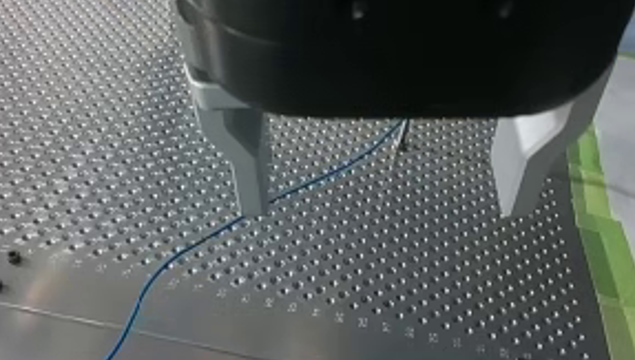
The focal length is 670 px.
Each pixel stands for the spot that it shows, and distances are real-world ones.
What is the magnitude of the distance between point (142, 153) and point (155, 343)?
0.754 feet

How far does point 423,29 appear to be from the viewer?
86mm

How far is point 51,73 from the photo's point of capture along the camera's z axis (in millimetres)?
755

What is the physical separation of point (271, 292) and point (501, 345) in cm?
19.8

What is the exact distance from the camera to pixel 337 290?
1.897 ft

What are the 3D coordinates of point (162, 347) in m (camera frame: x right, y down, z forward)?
(-0.116, 0.126, 0.508)

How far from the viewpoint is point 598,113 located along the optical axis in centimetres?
89.3

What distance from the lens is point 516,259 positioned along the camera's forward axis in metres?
0.64

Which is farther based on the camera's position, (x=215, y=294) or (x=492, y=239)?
(x=492, y=239)

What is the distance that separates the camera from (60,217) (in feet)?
1.94

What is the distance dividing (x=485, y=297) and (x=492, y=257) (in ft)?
0.18

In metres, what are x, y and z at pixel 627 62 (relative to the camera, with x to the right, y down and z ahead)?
(0.478, -0.181, 1.030)

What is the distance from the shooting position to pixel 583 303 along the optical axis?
613 mm

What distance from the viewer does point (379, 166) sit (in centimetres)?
72.2

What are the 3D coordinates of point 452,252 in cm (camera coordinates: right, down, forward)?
(12.8, 7.0, 63.7)

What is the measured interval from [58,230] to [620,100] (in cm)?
75.0

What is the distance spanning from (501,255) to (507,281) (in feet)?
0.11

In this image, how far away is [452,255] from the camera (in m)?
0.64

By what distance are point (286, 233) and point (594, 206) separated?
0.35m

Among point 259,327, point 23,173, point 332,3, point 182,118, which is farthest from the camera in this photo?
point 182,118

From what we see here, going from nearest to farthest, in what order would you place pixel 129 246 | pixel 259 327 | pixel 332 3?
1. pixel 332 3
2. pixel 259 327
3. pixel 129 246

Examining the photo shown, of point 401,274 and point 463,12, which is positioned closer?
point 463,12

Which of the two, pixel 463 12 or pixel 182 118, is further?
pixel 182 118
